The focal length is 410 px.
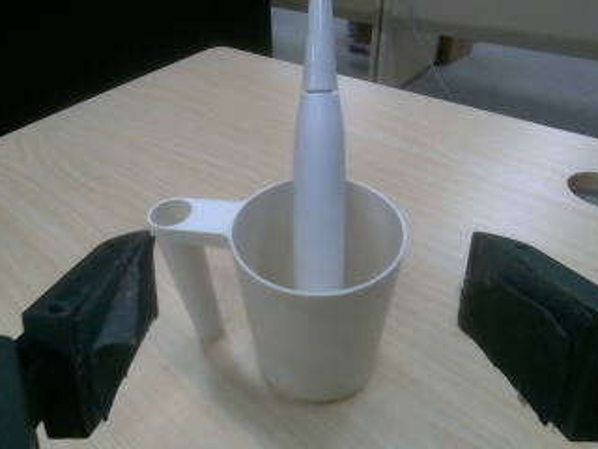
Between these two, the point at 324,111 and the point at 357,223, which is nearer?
the point at 324,111

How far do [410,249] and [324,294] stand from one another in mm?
168

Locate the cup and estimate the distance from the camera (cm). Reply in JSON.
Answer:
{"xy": [318, 347], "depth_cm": 17.5}

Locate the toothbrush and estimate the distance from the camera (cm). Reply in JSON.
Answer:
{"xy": [318, 148], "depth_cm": 17.6}

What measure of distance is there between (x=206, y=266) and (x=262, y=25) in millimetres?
974

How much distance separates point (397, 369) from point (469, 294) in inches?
5.88

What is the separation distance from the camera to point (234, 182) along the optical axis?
367 millimetres

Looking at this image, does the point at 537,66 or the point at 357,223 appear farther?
the point at 537,66

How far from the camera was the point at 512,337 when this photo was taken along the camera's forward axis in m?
0.08

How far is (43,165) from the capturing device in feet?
1.31

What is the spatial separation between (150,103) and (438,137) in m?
0.34

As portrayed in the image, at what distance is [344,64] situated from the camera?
7.876ft

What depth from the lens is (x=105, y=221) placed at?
1.086 ft

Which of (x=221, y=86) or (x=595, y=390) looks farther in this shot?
(x=221, y=86)

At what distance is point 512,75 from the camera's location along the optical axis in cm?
209.6

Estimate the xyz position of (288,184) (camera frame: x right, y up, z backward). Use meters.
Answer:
(-0.005, 0.020, -0.201)

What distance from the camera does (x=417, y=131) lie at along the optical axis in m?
0.42

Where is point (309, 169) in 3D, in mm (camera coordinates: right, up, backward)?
(4, 24, -179)

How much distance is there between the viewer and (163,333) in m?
0.25
